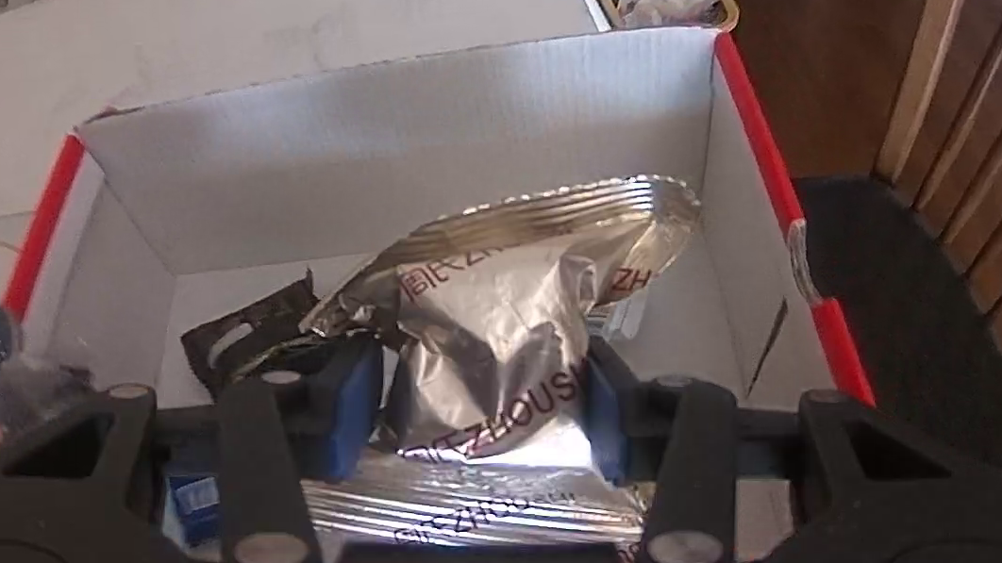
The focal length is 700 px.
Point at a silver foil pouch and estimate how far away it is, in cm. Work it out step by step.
Location: (484, 300)
Opposite edges: (489, 204), (541, 463)
Span in pixels = sqrt((541 - 489)^2 + (463 - 204)^2) = 264 px
Real span ≈ 4.9 cm
Distance from the camera = focal length * real span / span in pixels = 700 * 4.9 / 264 = 13.0 cm
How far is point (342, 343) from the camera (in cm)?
12.5
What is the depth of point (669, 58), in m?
0.261
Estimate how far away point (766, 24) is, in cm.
161.7
